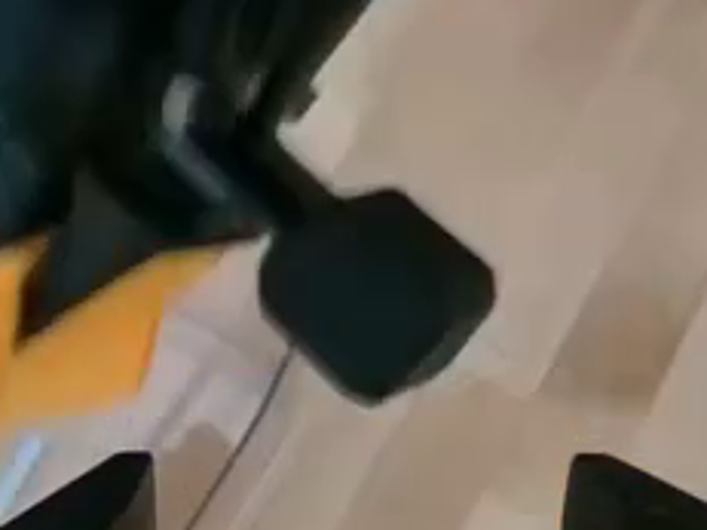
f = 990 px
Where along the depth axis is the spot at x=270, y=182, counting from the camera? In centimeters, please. The depth is 22.0cm.
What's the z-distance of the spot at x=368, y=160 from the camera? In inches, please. Looks like 20.4in.
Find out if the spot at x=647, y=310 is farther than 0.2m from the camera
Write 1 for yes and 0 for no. 1
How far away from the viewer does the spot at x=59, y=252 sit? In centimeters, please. Around 23.1cm.
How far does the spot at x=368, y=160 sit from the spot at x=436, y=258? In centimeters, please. They're about 31.1cm apart.
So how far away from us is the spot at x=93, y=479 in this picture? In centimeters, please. Approximately 9.6cm.
